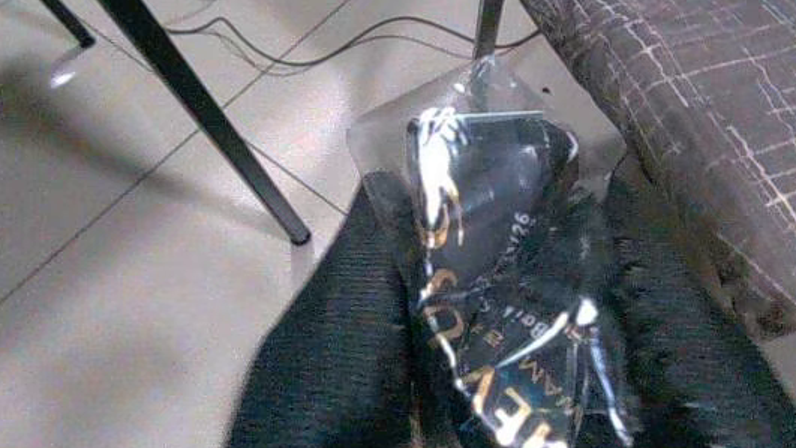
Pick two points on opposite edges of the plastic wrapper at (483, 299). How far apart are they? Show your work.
Physical size ≈ 2.4 cm
Opposite edges: (411, 317), (612, 269)
Size in the image = √((612 - 411)² + (317 - 269)²) = 207 px
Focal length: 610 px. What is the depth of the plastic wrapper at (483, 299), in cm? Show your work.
Depth = focal length × physical size / size in the image = 610 × 2.4 / 207 = 7.1 cm
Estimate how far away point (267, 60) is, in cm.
96.7
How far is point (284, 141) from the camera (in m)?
0.881
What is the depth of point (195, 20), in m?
1.032
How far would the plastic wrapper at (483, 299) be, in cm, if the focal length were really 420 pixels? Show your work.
Depth = focal length × physical size / size in the image = 420 × 2.4 / 207 = 4.9 cm
